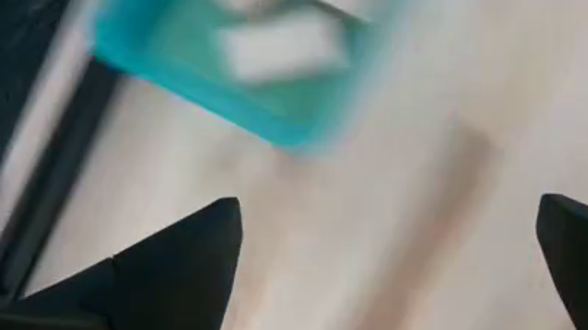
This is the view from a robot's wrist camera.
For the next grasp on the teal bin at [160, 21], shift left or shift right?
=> Looks like left.
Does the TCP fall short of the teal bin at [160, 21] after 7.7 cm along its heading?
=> Yep
